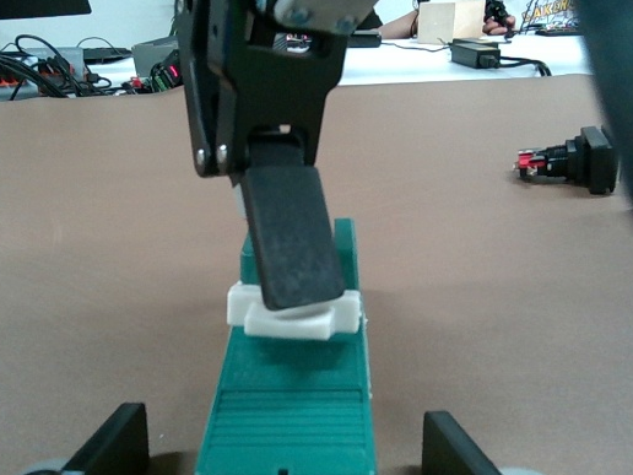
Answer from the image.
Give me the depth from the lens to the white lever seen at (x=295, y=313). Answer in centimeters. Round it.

14 cm

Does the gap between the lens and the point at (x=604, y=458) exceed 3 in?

yes

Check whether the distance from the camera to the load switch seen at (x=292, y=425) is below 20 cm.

yes

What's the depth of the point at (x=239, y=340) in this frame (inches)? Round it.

6 in

